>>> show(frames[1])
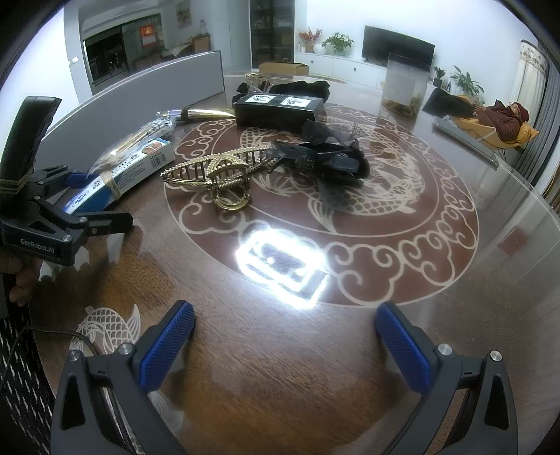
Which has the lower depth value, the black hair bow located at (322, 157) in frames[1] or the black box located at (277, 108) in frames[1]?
Between the black hair bow located at (322, 157) in frames[1] and the black box located at (277, 108) in frames[1], the one closer to the camera is the black hair bow.
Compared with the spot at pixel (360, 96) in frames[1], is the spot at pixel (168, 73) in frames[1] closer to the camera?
Yes.
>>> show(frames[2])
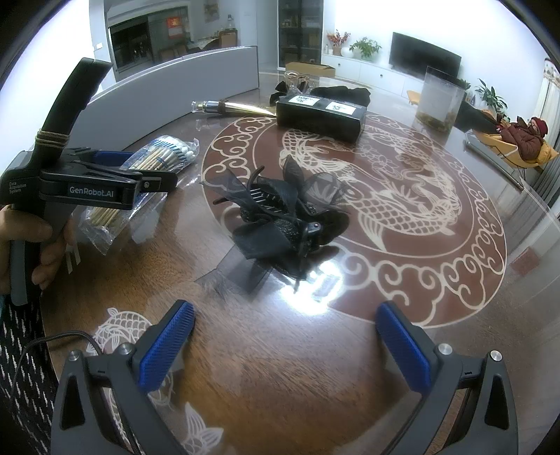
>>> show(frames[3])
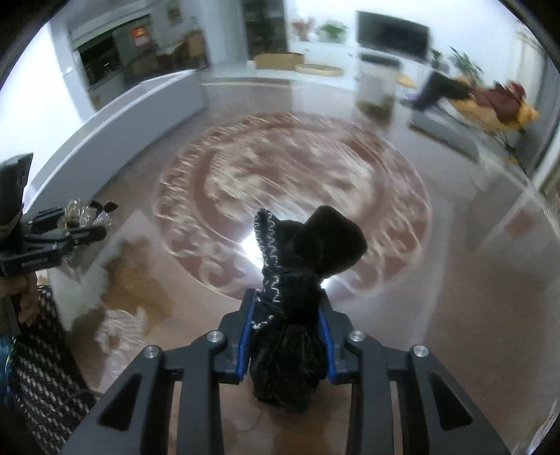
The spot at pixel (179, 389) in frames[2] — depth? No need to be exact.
The spot at pixel (179, 389) in frames[2] appears at a camera distance of 9 cm.
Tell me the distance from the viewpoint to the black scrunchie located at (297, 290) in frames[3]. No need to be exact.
The camera depth at the black scrunchie located at (297, 290) in frames[3] is 10 cm.
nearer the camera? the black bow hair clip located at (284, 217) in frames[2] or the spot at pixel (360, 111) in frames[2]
Checking the black bow hair clip located at (284, 217) in frames[2] against the spot at pixel (360, 111) in frames[2], the one with less depth is the black bow hair clip located at (284, 217) in frames[2].
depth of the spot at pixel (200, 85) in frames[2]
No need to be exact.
The spot at pixel (200, 85) in frames[2] appears at a camera distance of 28 cm.
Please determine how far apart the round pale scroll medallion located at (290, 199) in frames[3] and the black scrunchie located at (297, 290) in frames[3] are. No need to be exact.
The distance of the round pale scroll medallion located at (290, 199) in frames[3] from the black scrunchie located at (297, 290) in frames[3] is about 15 cm.
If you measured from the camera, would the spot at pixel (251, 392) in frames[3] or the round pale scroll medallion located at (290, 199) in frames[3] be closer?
Of the round pale scroll medallion located at (290, 199) in frames[3] and the spot at pixel (251, 392) in frames[3], the one nearer the lens is the spot at pixel (251, 392) in frames[3].
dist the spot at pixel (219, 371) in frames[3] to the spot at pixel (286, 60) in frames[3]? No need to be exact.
The Euclidean distance from the spot at pixel (219, 371) in frames[3] to the spot at pixel (286, 60) in frames[3] measures 301 cm.
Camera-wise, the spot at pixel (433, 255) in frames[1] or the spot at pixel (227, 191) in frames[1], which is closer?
Comparing how far the spot at pixel (433, 255) in frames[1] and the spot at pixel (227, 191) in frames[1] are from the camera, the nearer is the spot at pixel (433, 255) in frames[1].
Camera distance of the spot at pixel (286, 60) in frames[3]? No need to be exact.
The camera is separated from the spot at pixel (286, 60) in frames[3] by 201 cm.
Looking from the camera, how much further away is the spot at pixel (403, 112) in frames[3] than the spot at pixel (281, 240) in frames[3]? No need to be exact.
The front-to-back separation from the spot at pixel (281, 240) in frames[3] back to the spot at pixel (403, 112) in frames[3] is 23 cm.
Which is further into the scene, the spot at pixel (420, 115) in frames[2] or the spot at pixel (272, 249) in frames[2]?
Of the spot at pixel (420, 115) in frames[2] and the spot at pixel (272, 249) in frames[2], the one farther from the camera is the spot at pixel (420, 115) in frames[2].
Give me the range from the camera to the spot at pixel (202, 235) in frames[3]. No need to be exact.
Relative to the camera, the spot at pixel (202, 235) in frames[3] sits at a depth of 22 cm.
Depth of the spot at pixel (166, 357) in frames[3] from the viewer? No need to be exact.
The photo places the spot at pixel (166, 357) in frames[3] at a depth of 7 cm.
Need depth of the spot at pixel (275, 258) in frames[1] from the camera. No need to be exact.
From the lens, the spot at pixel (275, 258) in frames[1] is about 14 cm away.
